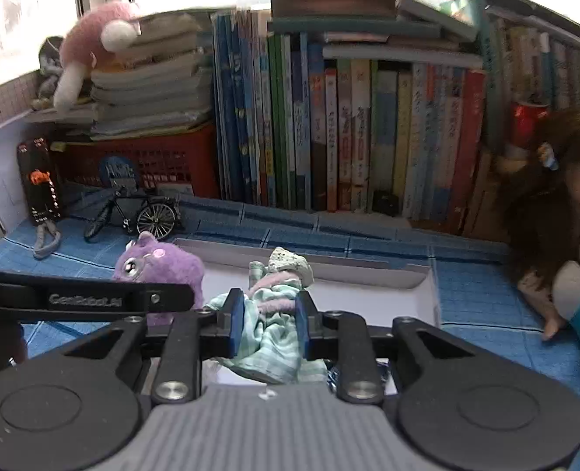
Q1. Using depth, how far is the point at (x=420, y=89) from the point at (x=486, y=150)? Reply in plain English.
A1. The point at (x=420, y=89) and the point at (x=486, y=150) sit about 11.7 centimetres from each other.

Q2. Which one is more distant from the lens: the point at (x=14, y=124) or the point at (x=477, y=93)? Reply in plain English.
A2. Of the point at (x=14, y=124) and the point at (x=477, y=93), the camera is farther from the point at (x=14, y=124).

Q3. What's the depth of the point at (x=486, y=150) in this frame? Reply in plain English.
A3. The distance between the lens and the point at (x=486, y=150) is 35.9 centimetres.

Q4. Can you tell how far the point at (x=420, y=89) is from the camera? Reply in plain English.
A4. The camera sees the point at (x=420, y=89) at a depth of 36.5 centimetres.

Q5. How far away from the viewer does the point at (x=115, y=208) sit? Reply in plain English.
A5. From the look of it, the point at (x=115, y=208) is 47.2 centimetres from the camera.

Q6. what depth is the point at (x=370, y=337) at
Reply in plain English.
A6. The point at (x=370, y=337) has a depth from the camera of 8.5 centimetres.

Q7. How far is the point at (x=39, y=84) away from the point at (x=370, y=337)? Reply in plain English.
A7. The point at (x=370, y=337) lies at a distance from the point at (x=39, y=84) of about 72.4 centimetres.

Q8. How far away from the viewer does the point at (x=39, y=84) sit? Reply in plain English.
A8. The point at (x=39, y=84) has a depth from the camera of 45.9 centimetres.

